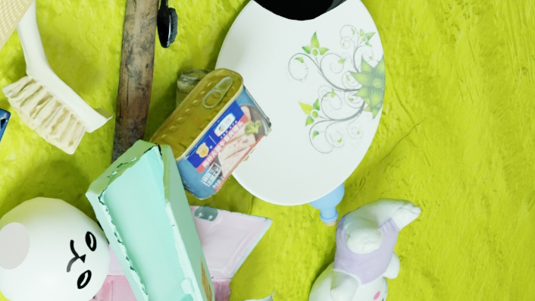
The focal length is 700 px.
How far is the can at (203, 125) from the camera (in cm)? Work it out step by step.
Edge pixels: (251, 95), (180, 177)
Physical size ≈ 9.4 cm
Size in the image = √((251 − 180)² + (177 − 95)²) = 108 px
Distance = focal length × physical size ÷ size in the image = 700 × 9.4 ÷ 108 = 60.9 cm
